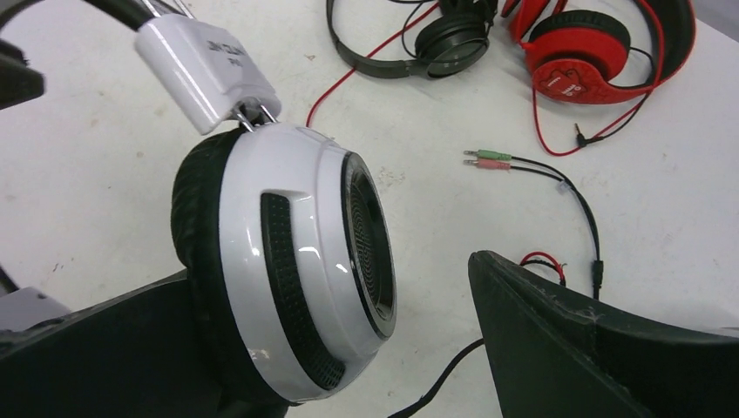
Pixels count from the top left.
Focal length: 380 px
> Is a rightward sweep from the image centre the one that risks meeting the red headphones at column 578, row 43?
Yes
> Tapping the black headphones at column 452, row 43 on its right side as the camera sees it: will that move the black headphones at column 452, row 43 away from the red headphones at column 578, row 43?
Yes
